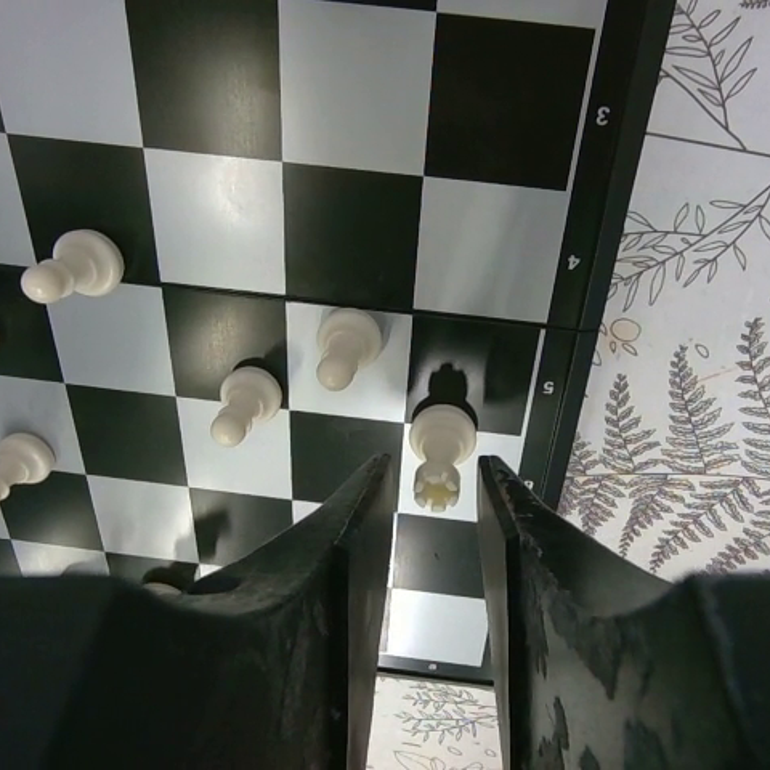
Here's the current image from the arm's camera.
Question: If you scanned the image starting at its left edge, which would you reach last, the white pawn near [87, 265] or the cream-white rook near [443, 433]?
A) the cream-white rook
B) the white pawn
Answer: A) the cream-white rook

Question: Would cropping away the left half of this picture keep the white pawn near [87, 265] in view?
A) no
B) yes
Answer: A) no

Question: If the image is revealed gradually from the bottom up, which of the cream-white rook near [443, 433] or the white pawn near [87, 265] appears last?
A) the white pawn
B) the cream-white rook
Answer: A) the white pawn

